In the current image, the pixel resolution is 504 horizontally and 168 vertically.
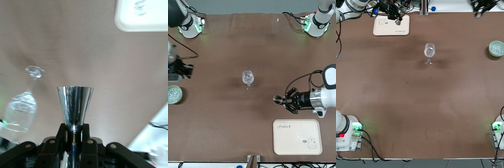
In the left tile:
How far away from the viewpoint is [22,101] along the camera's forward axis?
15.24 inches

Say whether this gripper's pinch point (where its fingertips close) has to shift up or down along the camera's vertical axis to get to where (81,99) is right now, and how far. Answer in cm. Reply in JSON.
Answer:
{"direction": "up", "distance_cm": 4.9}

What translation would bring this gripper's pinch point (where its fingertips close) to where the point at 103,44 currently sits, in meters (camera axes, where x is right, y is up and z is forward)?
(0.062, 0.167, 0.190)

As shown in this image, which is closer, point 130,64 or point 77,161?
point 77,161

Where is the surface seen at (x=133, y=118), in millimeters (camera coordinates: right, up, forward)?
(260, -179, 709)

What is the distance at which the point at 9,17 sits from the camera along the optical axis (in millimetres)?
312

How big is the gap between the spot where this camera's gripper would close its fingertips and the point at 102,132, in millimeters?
832

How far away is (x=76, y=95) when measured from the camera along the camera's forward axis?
132 millimetres

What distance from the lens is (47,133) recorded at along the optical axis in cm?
105.3

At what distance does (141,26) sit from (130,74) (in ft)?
0.564

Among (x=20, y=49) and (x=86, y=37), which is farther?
(x=20, y=49)

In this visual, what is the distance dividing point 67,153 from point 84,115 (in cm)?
4.3

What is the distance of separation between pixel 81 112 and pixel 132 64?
1.037 ft

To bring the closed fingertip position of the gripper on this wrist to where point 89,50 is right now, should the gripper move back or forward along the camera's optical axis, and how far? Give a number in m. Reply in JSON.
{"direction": "forward", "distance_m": 0.209}

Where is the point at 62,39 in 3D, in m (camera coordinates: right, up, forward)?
(-0.056, 0.115, 0.352)

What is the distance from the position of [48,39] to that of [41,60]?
8.5cm

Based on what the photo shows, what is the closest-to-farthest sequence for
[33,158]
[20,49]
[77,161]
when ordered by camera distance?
[33,158] < [77,161] < [20,49]

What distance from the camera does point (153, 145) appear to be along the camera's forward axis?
1.118 metres

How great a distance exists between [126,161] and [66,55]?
0.342 m

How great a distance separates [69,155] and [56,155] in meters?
0.045

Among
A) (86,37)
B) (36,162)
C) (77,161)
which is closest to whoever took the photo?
(36,162)

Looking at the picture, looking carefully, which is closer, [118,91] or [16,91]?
[118,91]

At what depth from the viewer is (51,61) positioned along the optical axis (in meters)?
0.417

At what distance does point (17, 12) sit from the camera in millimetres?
302

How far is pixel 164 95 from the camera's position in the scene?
525mm

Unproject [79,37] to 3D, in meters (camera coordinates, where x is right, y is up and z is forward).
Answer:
(-0.011, 0.118, 0.342)

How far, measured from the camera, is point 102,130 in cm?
90.1
